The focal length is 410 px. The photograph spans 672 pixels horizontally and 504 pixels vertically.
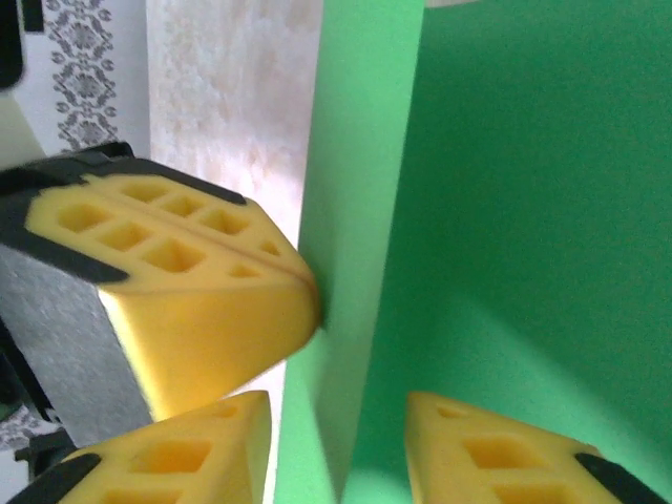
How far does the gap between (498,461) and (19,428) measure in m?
0.76

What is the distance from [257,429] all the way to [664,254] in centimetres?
8.3

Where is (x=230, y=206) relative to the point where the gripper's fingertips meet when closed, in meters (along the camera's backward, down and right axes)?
(-0.015, -0.049, -0.028)

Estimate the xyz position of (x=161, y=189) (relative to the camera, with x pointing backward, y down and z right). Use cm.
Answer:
(-11.0, -1.8, -4.7)

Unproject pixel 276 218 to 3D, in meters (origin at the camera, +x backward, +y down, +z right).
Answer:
(-0.233, -0.021, -0.033)

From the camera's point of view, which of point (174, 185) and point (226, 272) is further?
point (174, 185)

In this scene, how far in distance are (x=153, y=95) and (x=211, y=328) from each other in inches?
20.33

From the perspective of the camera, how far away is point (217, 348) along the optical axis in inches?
3.27

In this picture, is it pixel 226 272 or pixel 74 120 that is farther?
pixel 74 120

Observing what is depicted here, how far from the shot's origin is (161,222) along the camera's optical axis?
9.5cm

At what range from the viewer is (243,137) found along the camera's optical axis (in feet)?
0.87

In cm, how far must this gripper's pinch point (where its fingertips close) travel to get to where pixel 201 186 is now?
7.0

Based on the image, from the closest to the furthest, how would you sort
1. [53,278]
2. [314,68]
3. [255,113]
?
[53,278], [314,68], [255,113]

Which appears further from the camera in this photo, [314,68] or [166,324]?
[314,68]

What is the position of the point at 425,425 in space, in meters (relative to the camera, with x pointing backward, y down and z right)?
(-0.073, 0.030, 0.016)

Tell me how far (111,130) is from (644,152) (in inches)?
24.99

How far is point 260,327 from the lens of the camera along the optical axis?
0.09m

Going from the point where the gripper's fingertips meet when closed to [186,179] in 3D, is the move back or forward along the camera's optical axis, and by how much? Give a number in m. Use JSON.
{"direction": "forward", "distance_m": 0.023}

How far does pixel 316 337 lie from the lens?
9.9 cm

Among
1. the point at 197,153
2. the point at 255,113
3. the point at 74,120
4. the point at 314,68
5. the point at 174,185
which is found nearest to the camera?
the point at 174,185

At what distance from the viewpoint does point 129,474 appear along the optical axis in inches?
2.34

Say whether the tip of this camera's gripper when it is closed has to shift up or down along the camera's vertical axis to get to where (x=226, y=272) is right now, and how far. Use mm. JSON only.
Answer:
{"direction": "up", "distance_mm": 32}

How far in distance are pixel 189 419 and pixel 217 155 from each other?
0.27 metres

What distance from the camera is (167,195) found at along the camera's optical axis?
0.349 feet

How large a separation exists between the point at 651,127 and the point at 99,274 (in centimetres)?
10.7

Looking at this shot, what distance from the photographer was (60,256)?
7.7 cm

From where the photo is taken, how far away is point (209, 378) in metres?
0.09
